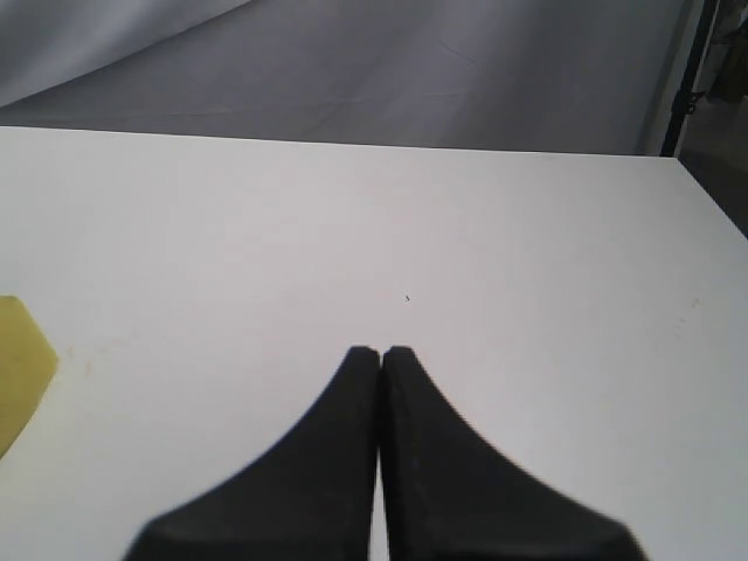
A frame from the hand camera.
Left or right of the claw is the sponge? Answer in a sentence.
Relative to the end effector, the sponge falls on the left.
